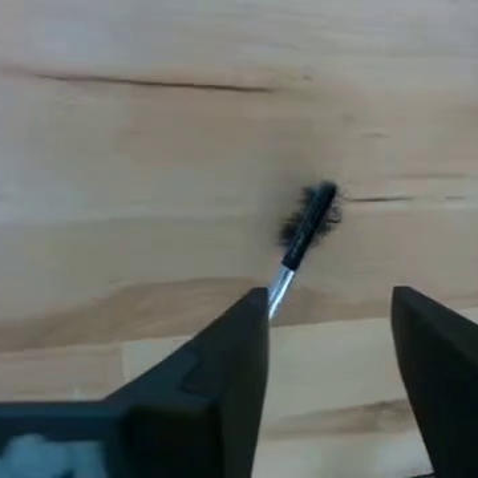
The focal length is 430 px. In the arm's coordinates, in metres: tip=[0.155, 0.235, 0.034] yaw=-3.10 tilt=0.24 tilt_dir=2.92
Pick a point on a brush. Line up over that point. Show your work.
Brush: at (314, 221)
Spot straight below the gripper: (299, 237)
Gap right in the image: about 0.005 m
Gap up in the image: about 0.006 m
Image right, in the arm's axes = (cos(yaw), sin(yaw)) = (cos(-3.10), sin(-3.10)) = (-0.999, -0.042)
Image up, in the arm's axes = (-sin(yaw), cos(yaw)) = (0.042, -0.999)
Move = gap right * image right + gap up * image up = 0.005 * (-0.999, -0.042) + 0.006 * (0.042, -0.999) = (-0.005, -0.006) m
Goal = tip + move = (0.155, 0.235) + (-0.005, -0.006) = (0.150, 0.229) m
Length of the move = sqrt((-0.005)^2 + (-0.006)^2) = 0.008 m
Lined up already (within 0.02 m)? 0.008 < 0.02, so yes
